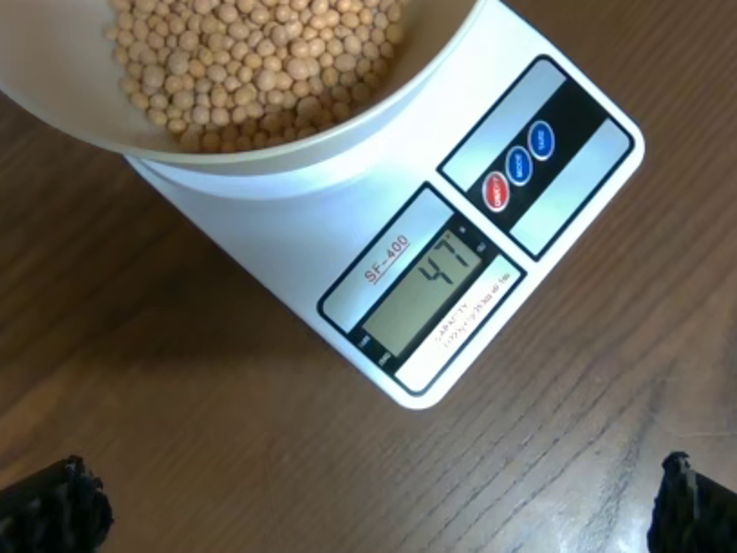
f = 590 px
* **vertical aim offset for the red button, gripper frame:** Up 0.3 cm.
* **the white scale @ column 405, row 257 distance along gripper axis:** 14.9 cm.
* **the display left-right relation to gripper:** Right.
* **the red button ahead of fingertips along the gripper's axis:** 16.5 cm.
* **the red button left or right of hand:** Right.
* **the display along-axis offset from the gripper tips:** 15.0 cm.
